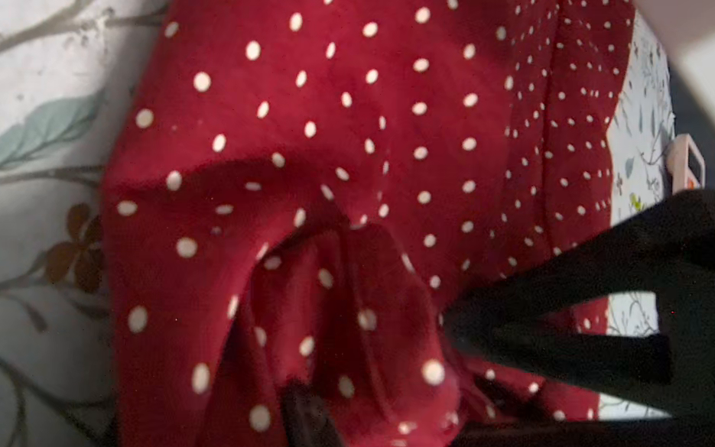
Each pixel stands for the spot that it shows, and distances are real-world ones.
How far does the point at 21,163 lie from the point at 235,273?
0.04 metres

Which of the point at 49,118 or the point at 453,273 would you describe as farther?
the point at 453,273

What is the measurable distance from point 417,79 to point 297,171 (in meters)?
0.05

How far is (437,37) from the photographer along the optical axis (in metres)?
0.15

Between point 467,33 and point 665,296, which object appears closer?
point 467,33

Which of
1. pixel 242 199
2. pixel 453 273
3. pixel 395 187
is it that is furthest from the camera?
pixel 453 273

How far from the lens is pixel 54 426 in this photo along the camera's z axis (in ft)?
0.27

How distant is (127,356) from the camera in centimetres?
7.9

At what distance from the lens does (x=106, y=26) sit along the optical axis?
0.09 metres

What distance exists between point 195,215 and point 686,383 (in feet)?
0.54

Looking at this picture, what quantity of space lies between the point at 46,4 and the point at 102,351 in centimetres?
6.0

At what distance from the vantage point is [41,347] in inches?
3.16

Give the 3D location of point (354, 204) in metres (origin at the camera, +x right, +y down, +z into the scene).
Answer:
(-0.002, -0.005, 0.130)

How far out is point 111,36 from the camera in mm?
88

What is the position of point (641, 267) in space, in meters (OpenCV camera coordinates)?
(0.077, 0.009, 0.180)

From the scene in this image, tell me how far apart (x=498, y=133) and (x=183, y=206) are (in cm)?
11.3

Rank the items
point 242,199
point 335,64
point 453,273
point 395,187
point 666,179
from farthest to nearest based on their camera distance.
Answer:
point 666,179 > point 453,273 > point 395,187 > point 335,64 > point 242,199

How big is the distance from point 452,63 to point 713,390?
0.12 metres

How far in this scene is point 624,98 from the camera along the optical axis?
0.43m

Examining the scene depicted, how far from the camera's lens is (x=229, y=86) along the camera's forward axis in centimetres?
10.2

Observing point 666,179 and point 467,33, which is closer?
point 467,33

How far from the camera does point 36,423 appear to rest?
0.08 m

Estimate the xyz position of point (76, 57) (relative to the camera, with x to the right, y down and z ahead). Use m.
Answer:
(-0.051, -0.028, 0.082)
